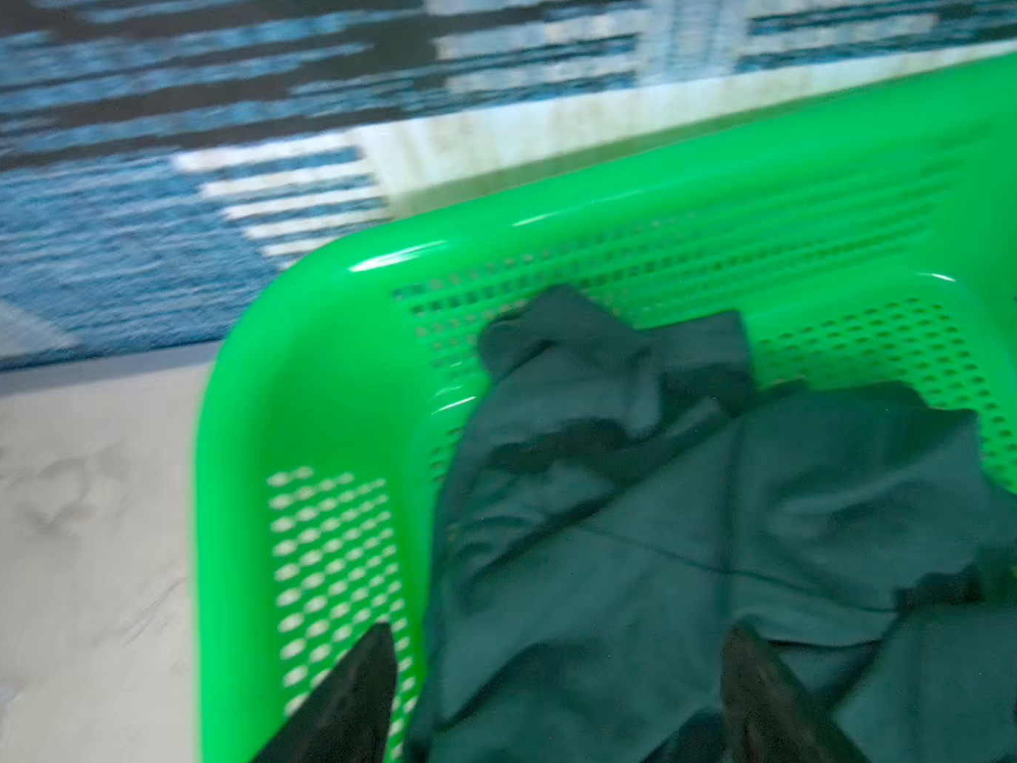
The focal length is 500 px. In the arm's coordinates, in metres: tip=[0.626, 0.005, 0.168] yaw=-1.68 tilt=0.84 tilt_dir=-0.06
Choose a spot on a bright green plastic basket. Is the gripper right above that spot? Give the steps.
Bright green plastic basket: at (996, 233)
Where the gripper would land: (568, 632)
Error right in the picture ≈ 0.199 m
Error up in the picture ≈ 0.155 m
Picture right, in the arm's axes = (cos(yaw), sin(yaw)) = (cos(-1.68), sin(-1.68)) = (-0.109, -0.994)
Picture up, in the arm's axes = (-sin(yaw), cos(yaw)) = (0.994, -0.109)
Move = error right × picture right + error up × picture up = 0.199 × (-0.109, -0.994) + 0.155 × (0.994, -0.109) = (0.132, -0.215) m
Target = tip + move = (0.626, 0.005) + (0.132, -0.215) = (0.758, -0.210) m
Distance to move = √(0.132² + (-0.215)²) = 0.252 m
Lined up (within 0.02 m)? 0.252 ≥ 0.02, so no
